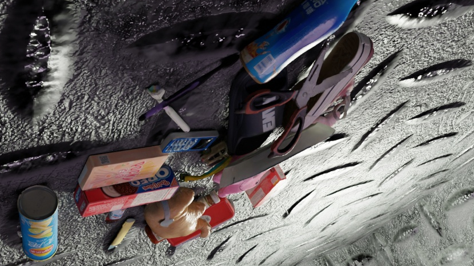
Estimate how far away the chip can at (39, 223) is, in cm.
99.9
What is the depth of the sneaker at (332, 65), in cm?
98.7
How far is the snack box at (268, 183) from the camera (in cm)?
135.3
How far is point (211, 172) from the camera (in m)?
1.14
